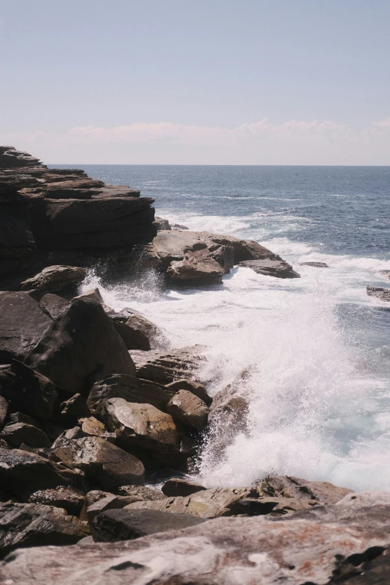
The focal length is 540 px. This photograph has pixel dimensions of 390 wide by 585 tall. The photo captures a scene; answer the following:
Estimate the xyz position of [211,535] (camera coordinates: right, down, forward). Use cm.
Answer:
(8, 115, 255)

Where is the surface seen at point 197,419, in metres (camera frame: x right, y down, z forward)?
(0.05, 2.48, 10.52)

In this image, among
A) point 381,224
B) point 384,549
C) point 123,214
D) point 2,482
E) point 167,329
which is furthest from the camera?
point 381,224

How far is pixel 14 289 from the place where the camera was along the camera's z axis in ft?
60.0

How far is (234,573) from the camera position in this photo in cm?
227

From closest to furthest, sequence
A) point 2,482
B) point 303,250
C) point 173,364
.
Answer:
point 2,482 → point 173,364 → point 303,250

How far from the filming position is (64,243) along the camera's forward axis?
21.9m

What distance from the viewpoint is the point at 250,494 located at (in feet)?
24.3

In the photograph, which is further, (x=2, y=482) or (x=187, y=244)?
(x=187, y=244)

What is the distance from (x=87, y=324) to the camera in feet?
37.2

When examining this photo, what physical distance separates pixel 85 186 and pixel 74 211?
10.2 ft

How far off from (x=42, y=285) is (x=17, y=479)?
1125 centimetres

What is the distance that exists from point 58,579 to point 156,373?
10.2 metres

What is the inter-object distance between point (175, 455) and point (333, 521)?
24.3ft

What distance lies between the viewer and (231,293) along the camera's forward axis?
74.6 ft

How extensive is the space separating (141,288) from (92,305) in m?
11.2

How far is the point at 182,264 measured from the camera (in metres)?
23.7

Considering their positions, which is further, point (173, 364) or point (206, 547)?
point (173, 364)

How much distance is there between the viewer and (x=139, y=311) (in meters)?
19.5

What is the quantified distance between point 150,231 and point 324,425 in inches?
589

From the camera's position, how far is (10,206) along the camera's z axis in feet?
63.7

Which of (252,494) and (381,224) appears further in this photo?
(381,224)

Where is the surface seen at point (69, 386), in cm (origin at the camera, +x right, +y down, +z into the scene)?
(-256, 193, 1105)
